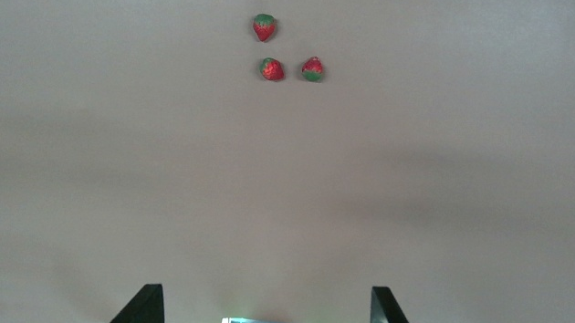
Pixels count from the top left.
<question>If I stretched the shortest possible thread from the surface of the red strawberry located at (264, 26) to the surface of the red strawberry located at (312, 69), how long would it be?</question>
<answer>Around 0.067 metres.</answer>
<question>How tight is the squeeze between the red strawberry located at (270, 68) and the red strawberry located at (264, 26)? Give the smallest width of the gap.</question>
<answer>Around 0.025 metres.</answer>
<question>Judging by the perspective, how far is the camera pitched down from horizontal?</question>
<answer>Around 72 deg.</answer>
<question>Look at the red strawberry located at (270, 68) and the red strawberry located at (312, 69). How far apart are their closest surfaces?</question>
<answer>Around 0.029 metres.</answer>
